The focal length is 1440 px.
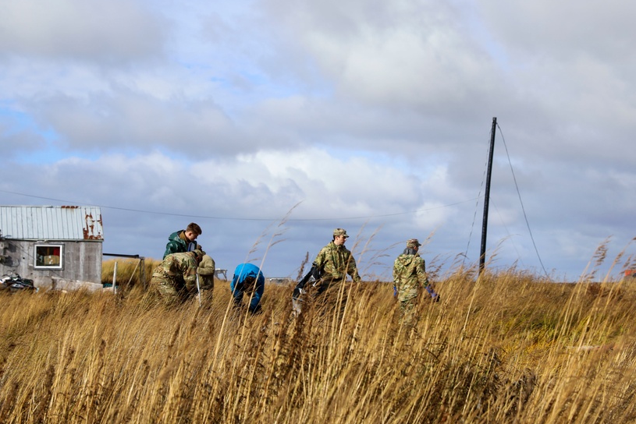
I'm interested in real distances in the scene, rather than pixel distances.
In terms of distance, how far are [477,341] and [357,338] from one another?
1157 mm

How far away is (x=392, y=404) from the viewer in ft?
23.1

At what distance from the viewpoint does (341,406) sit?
6721mm

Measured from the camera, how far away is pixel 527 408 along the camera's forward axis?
743 centimetres

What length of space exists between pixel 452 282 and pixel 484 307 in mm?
679

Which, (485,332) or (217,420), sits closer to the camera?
(217,420)

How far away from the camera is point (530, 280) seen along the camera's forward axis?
77.1 ft

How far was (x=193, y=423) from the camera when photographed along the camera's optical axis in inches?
267

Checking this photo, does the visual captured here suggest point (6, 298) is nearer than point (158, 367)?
No

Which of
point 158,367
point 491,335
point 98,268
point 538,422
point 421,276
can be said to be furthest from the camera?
point 98,268

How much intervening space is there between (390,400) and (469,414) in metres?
0.51

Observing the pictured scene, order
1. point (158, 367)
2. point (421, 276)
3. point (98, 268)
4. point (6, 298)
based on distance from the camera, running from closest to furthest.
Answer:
point (158, 367) < point (421, 276) < point (6, 298) < point (98, 268)

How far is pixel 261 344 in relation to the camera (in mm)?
7670

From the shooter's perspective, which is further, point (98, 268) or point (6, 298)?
point (98, 268)

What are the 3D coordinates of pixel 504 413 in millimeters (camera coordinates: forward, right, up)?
(7212, 938, -1015)

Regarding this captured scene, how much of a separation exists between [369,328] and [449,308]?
1.04 metres

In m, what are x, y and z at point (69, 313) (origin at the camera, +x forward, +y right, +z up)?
(20.20, -3.49, -1.43)

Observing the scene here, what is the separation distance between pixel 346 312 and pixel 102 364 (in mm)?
1514

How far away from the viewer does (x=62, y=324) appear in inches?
563

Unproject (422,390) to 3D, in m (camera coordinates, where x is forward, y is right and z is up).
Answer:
(7.82, 0.57, -0.97)

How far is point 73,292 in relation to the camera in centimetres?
2752

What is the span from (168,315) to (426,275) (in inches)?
128

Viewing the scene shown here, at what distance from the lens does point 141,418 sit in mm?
7098
